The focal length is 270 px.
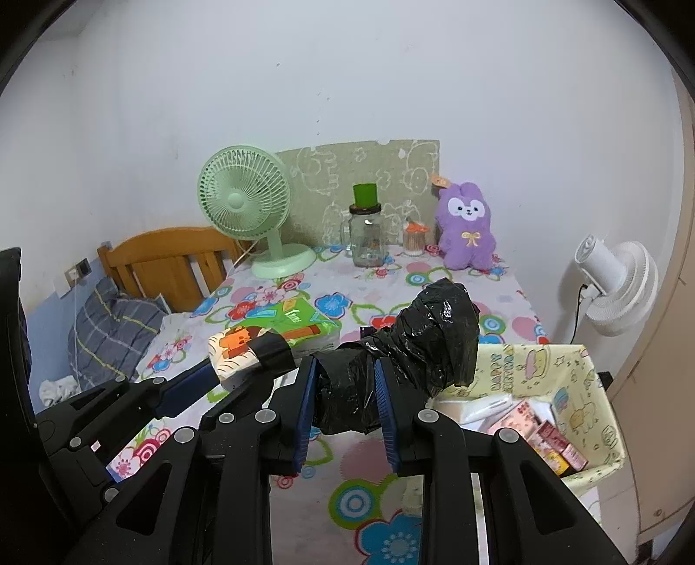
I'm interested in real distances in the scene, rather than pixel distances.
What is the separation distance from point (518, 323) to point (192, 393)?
46.9 centimetres

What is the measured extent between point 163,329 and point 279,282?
502 millimetres

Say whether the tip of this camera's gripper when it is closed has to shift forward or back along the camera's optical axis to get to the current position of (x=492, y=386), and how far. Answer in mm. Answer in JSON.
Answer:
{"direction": "forward", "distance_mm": 123}

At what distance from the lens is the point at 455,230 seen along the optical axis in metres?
0.547

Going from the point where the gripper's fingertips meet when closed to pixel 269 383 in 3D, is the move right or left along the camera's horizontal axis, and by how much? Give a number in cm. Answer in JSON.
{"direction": "left", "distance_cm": 4.1}

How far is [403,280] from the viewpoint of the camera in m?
0.551

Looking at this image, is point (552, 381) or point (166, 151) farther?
point (166, 151)

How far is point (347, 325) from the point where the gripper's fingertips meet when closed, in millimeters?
321

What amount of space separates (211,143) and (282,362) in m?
0.787

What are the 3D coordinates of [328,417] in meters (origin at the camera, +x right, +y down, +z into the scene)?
(-0.008, 0.053, 0.111)

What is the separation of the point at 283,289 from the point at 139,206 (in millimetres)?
781

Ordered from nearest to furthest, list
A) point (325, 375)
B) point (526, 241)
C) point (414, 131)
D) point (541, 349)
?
point (325, 375)
point (541, 349)
point (414, 131)
point (526, 241)

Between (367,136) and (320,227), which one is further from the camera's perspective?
(320,227)

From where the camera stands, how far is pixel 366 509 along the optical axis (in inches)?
8.00

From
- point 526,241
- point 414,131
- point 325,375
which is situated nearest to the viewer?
point 325,375

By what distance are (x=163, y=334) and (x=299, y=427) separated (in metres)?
0.798

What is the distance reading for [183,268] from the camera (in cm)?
87.1

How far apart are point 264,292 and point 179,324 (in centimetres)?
33.6

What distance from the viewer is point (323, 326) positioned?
14.3 cm

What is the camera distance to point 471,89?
444 millimetres

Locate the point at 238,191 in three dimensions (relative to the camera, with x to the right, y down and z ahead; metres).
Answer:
(-0.211, -0.210, 0.470)

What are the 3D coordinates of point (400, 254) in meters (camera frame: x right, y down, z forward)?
(0.138, -0.111, 0.661)

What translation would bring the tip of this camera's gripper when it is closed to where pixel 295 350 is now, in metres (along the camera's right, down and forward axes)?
(-0.027, -0.009, 0.006)

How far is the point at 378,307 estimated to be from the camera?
485 millimetres

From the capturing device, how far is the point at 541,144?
469 mm

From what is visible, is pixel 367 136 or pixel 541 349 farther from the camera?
pixel 367 136

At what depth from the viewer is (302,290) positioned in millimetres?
564
